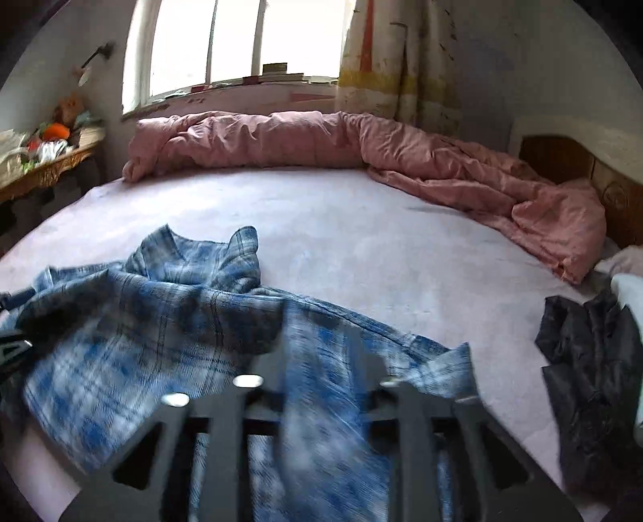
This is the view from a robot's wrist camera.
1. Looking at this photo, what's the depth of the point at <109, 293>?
about 18.8 cm
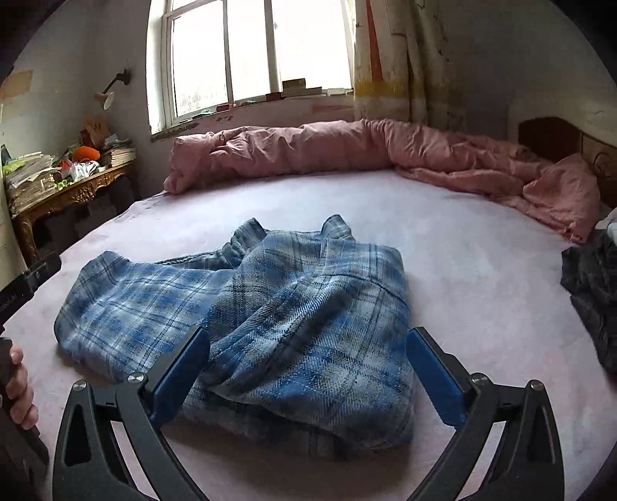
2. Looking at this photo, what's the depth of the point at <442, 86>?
about 73.2 cm
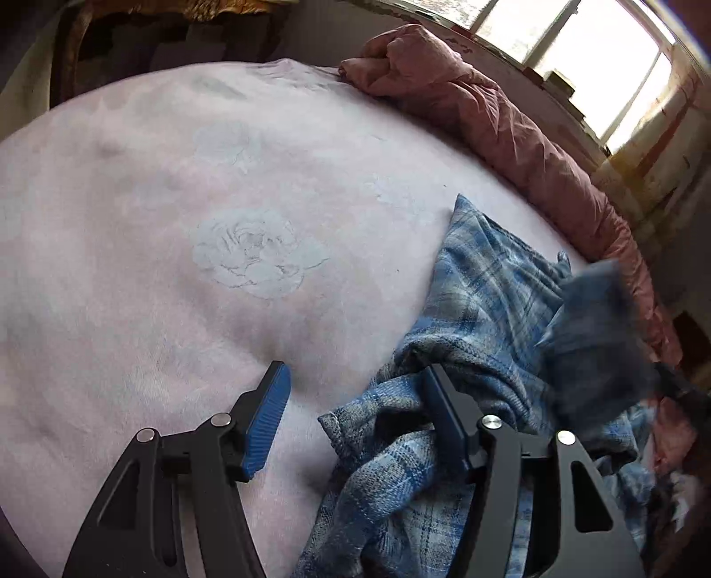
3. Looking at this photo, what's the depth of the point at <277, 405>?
about 9.3 cm
